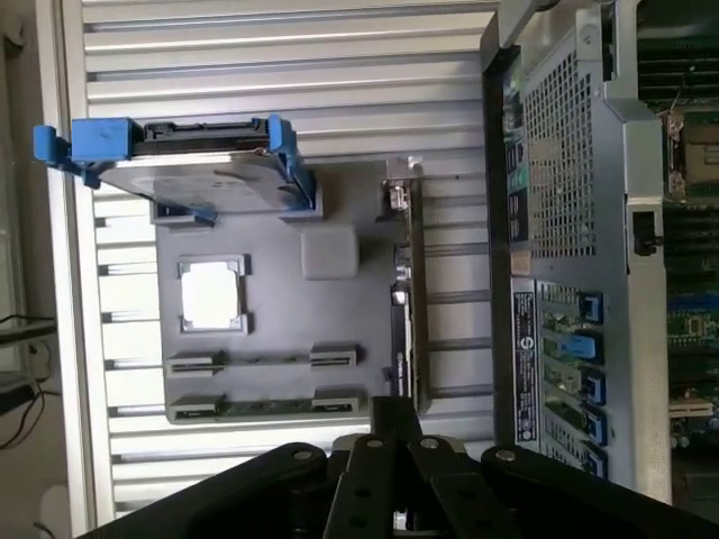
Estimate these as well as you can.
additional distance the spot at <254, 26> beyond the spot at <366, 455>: 10.4 inches
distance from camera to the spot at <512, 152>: 13.1 inches
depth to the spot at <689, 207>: 13.5 inches
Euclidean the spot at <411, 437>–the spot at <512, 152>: 10.7 inches
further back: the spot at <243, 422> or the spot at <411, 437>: the spot at <243, 422>
